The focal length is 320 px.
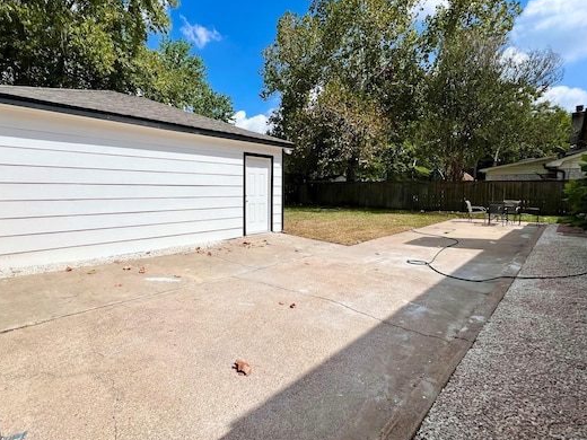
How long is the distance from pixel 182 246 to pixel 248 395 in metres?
5.24

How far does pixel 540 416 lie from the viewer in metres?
2.03

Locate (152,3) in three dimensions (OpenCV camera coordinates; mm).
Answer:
(-6757, -10352, 14451)

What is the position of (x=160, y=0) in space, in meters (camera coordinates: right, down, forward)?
(-6.52, -10.74, 14.79)

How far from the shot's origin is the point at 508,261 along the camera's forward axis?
246 inches

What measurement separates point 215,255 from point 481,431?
196 inches

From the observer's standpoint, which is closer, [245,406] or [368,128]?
[245,406]

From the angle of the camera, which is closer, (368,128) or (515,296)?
(515,296)

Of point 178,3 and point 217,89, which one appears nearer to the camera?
point 178,3

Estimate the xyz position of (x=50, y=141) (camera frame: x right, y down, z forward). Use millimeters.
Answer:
(-4002, -1290, 4876)

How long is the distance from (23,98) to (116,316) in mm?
3790

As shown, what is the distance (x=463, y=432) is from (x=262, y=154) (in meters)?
7.45

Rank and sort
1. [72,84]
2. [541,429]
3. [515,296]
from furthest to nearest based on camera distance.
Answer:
1. [72,84]
2. [515,296]
3. [541,429]

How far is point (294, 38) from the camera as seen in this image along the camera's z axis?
62.9 ft

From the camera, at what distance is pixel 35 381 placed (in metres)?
2.11

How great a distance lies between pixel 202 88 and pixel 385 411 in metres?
28.6

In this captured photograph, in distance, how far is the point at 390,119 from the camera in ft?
62.7

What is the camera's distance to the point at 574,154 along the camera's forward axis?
16066 mm

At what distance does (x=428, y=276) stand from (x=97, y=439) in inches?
181

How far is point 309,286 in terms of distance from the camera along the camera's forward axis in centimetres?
446

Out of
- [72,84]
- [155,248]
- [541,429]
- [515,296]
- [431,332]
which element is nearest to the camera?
[541,429]

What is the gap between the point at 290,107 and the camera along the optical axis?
20817mm

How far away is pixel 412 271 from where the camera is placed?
537cm
